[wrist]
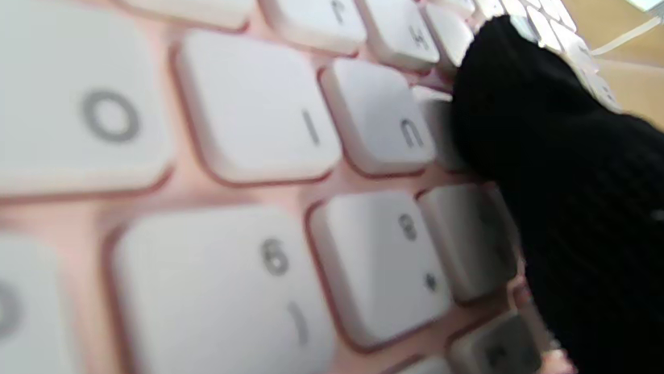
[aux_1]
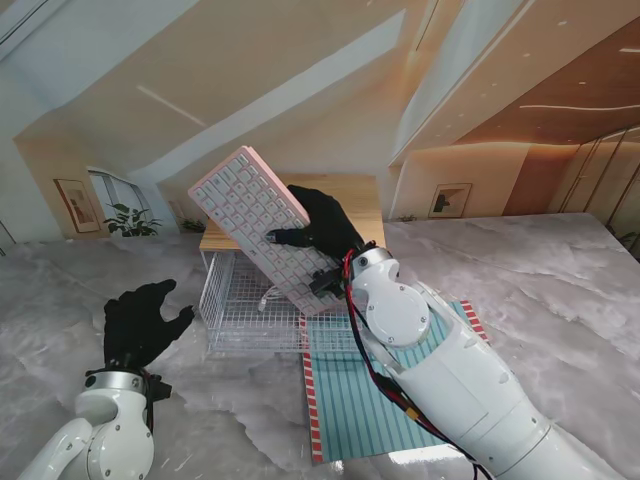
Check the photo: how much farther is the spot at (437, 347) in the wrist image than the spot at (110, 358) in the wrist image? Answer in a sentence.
Subtracting the depth of the spot at (110, 358) in the wrist image from that of the spot at (437, 347) in the wrist image gives 26 mm.
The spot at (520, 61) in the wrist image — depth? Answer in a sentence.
From the lens, the spot at (520, 61) in the wrist image is about 83 mm away.
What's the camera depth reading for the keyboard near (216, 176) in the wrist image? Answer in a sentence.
The range from the camera to the keyboard near (216, 176) in the wrist image is 60 mm.
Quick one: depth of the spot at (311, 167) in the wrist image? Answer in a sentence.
The spot at (311, 167) in the wrist image is at a depth of 69 mm.
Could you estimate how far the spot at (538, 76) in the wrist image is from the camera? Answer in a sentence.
The range from the camera to the spot at (538, 76) in the wrist image is 79 mm.
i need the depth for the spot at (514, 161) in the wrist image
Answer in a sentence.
Seen from the camera, the spot at (514, 161) in the wrist image lies at a depth of 77 mm.
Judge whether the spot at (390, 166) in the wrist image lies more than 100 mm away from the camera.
no
